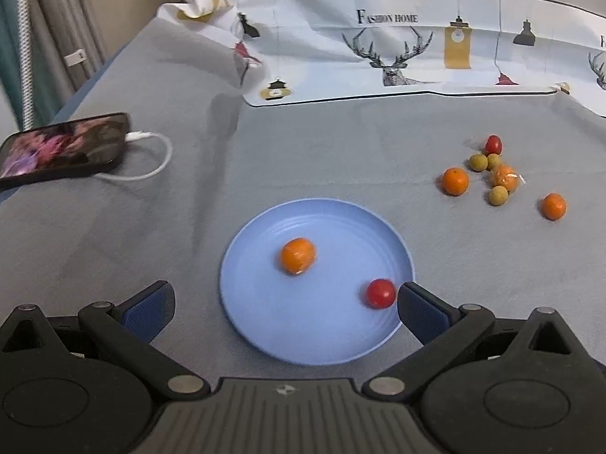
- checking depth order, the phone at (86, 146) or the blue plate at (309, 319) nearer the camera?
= phone
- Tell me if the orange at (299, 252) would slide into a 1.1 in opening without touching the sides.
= no
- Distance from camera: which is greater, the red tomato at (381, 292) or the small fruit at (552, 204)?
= small fruit
